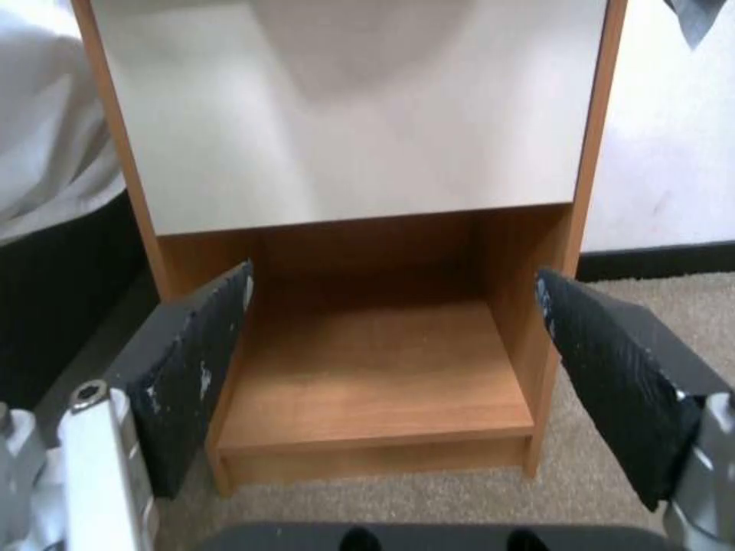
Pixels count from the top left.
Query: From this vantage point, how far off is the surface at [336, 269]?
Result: around 27.8 in
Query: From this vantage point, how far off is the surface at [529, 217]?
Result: around 16.2 in
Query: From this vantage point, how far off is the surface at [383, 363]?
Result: around 21.1 in
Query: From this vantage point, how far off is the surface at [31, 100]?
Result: around 11.4 in
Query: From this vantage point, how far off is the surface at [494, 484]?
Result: around 18.5 in
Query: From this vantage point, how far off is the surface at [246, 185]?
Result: around 11.6 in
